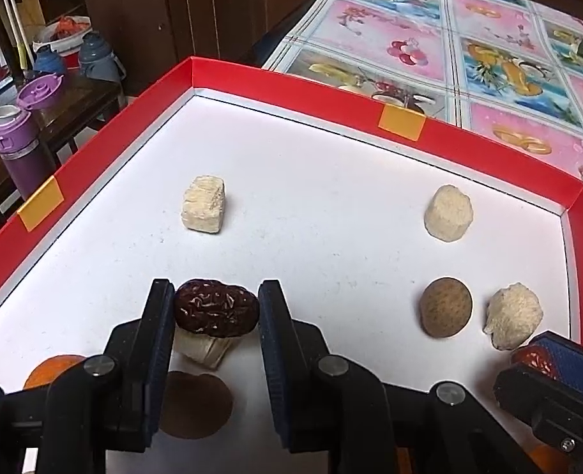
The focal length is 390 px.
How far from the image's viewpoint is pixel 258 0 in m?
1.255

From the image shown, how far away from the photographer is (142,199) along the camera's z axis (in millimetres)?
183

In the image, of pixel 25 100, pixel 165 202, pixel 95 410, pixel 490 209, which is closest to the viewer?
pixel 95 410

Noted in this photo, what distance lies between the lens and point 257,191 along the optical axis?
194 millimetres

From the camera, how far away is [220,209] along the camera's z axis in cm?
16.6

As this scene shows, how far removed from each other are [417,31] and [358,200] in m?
0.278

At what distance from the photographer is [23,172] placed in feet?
1.312

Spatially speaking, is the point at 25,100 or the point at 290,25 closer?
the point at 290,25

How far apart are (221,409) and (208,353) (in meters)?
0.020

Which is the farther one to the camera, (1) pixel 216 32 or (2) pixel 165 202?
(1) pixel 216 32

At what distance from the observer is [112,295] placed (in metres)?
0.150

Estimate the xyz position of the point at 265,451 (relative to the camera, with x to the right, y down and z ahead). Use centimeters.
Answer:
(-0.6, 7.4, 12.2)

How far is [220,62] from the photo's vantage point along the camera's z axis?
0.220 m

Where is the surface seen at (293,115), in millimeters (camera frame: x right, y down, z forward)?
(2, -72, 230)

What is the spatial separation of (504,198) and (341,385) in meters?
0.184

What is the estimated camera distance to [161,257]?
16.4 cm

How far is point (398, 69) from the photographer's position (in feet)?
1.003

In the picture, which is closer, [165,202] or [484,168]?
[165,202]

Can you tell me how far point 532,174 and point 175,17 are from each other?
141.7 cm

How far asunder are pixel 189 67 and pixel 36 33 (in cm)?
192.1

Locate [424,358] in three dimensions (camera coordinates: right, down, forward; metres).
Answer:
(0.055, 0.049, 0.149)

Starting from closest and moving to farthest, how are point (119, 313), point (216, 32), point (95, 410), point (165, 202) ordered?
point (95, 410) < point (119, 313) < point (165, 202) < point (216, 32)

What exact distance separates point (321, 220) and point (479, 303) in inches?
3.39
